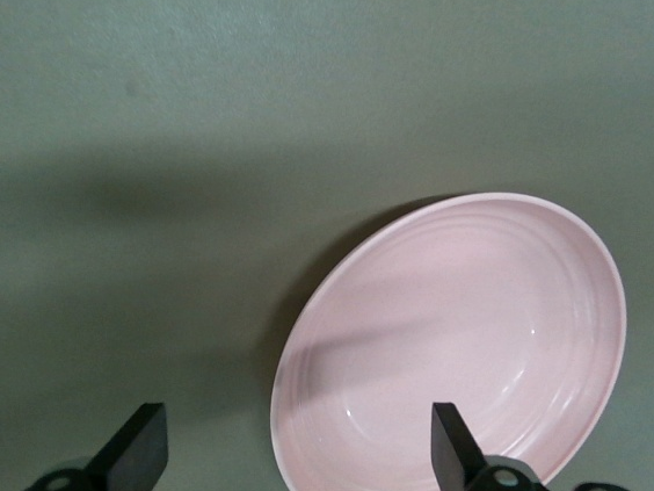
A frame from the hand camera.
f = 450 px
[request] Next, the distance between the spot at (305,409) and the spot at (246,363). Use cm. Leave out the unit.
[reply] 3.8
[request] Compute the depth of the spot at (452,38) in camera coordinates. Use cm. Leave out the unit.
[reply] 19.5
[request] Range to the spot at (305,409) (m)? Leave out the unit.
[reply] 0.221
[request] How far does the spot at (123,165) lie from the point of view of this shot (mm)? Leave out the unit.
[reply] 173
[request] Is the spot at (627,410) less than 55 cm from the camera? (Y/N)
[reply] Y
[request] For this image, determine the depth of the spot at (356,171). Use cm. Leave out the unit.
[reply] 20.0
